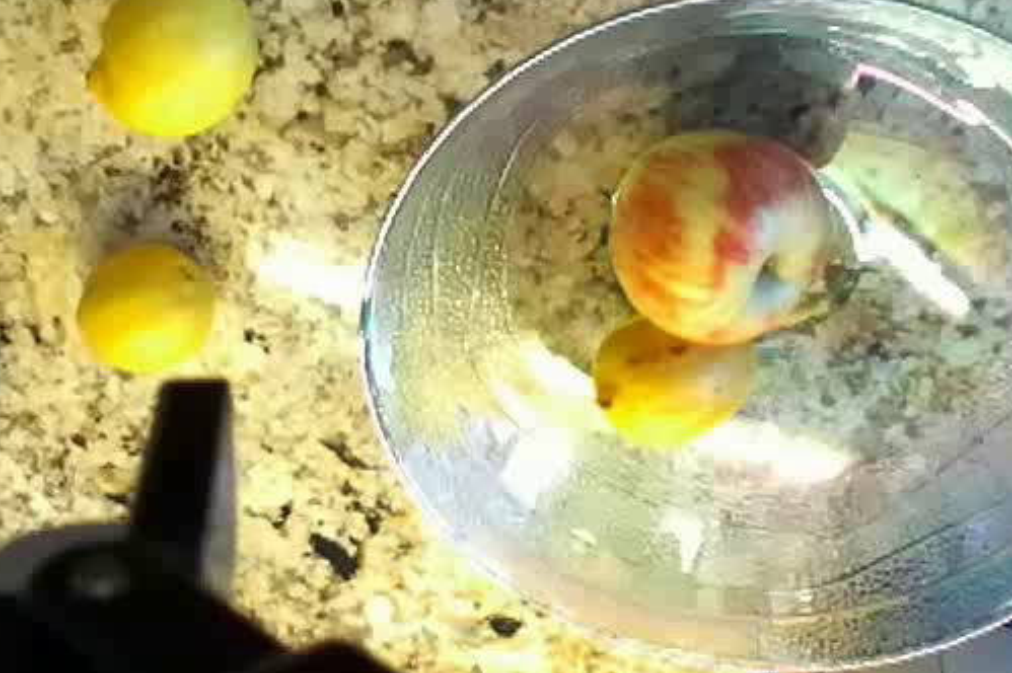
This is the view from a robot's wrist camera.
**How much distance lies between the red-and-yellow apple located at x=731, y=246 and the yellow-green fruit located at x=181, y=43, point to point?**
22.2 cm.

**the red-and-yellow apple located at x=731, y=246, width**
8.2 cm.

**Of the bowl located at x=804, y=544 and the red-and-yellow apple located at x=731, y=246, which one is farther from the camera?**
The bowl.

